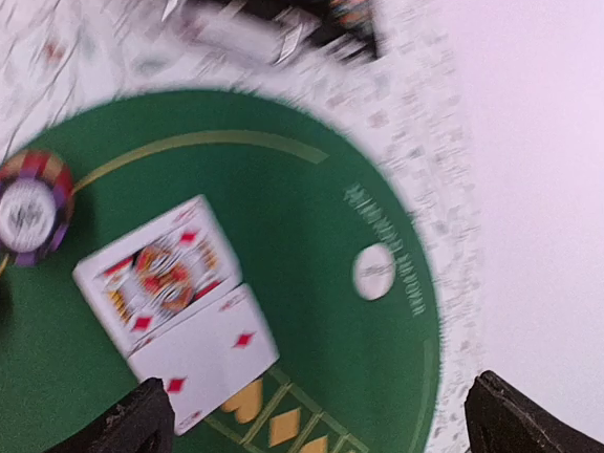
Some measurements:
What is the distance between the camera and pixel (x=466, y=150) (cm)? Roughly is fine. 39 centimeters.
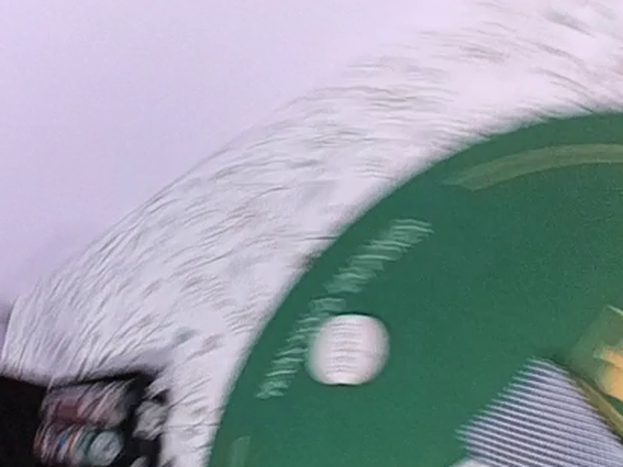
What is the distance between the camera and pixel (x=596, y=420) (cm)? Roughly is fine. 21 centimeters.
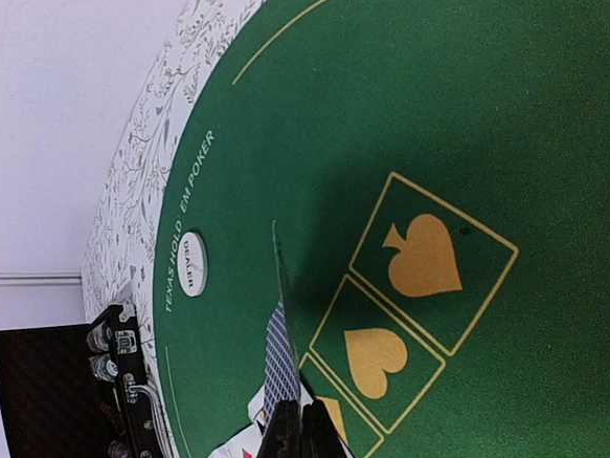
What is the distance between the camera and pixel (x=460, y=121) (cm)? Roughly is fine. 11 centimeters.
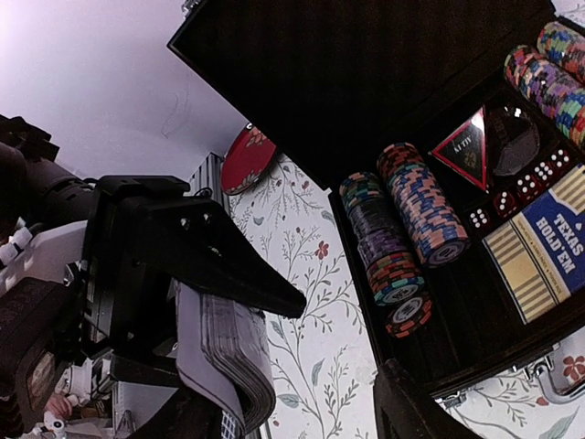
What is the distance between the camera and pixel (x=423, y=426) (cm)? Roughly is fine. 6 centimeters.
